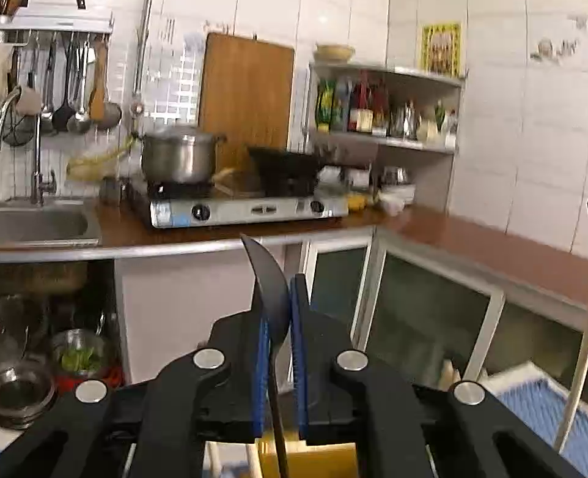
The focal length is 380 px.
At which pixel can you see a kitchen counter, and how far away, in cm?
[492, 245], 128.4 cm

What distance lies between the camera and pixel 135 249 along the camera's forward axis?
899 mm

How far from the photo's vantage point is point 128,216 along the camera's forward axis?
1.13 metres

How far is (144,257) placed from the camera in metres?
0.97

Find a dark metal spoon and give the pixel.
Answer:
(269,288)

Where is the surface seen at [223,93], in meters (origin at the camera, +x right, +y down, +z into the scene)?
(-0.294, -0.600, 1.473)

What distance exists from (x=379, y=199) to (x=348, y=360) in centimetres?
165.3

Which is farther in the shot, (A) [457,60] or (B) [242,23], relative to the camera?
(A) [457,60]

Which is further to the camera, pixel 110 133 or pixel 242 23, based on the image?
pixel 242 23

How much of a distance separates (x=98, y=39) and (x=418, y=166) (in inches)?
62.82

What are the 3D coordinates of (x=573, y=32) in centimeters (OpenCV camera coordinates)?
(118.7, -80.6, 107.2)

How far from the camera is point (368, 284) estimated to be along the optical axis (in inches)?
56.63

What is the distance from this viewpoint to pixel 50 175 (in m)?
1.10

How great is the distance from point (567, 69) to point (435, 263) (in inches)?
39.94

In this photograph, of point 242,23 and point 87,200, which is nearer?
point 87,200

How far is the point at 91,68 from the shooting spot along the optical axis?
112.9 cm

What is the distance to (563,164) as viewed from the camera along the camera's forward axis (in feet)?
4.10

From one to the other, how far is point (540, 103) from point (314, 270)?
1.19 meters

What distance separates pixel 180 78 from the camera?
4.498ft
